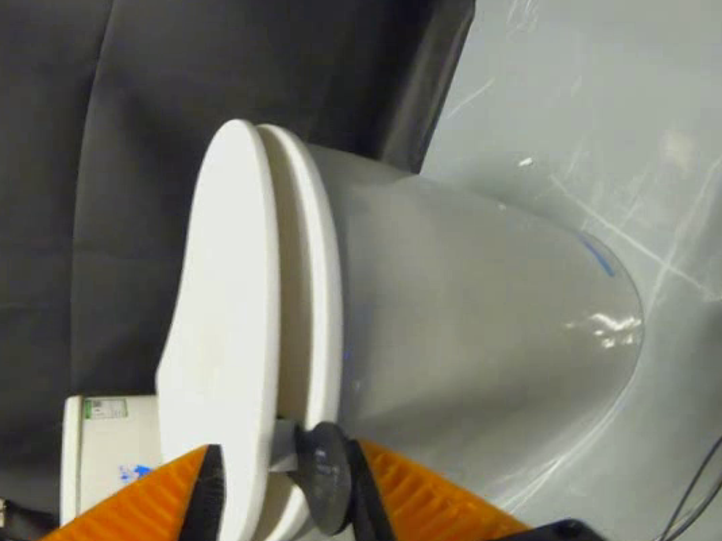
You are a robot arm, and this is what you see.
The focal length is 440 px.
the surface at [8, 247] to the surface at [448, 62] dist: 82.9cm
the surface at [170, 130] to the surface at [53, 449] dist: 90.6cm
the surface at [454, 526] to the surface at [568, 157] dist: 52.5cm
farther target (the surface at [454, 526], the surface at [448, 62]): the surface at [448, 62]
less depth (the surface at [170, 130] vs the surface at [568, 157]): the surface at [568, 157]
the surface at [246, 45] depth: 57.0cm
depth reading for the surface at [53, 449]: 80.0cm
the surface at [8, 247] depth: 55.9cm
